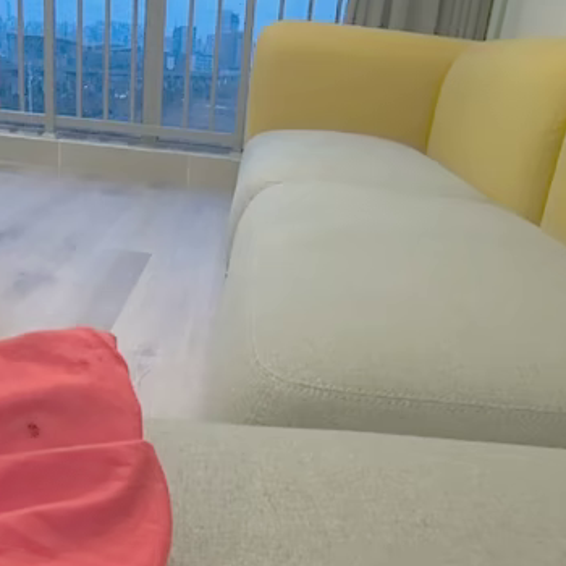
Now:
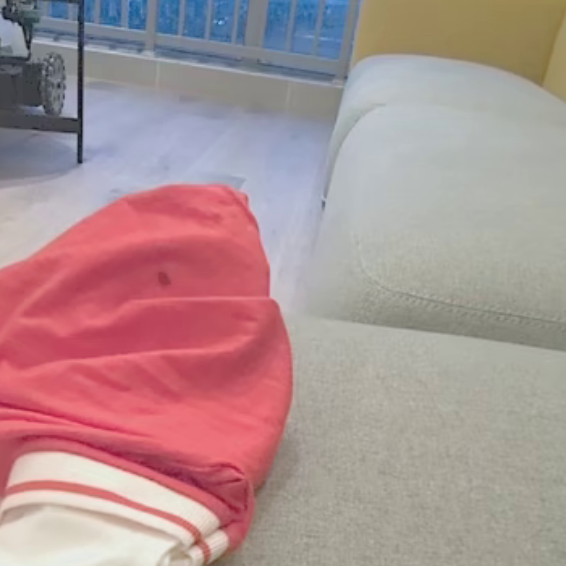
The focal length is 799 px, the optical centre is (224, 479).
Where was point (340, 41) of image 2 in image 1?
[235, 112]
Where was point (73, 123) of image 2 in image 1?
out of view
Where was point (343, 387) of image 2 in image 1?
[230, 509]
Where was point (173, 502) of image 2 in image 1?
out of view
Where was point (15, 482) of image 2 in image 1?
out of view
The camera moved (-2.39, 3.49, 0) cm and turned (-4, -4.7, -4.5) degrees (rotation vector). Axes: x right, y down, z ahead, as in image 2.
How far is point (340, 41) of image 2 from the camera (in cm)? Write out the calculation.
Same point in image 1: (235, 112)
Lens distortion: too large to triangulate
Depth ≈ 330.9 cm
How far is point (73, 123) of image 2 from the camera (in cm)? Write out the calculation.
Same point in image 1: out of view, so can't triangulate
Depth ≈ 224.2 cm
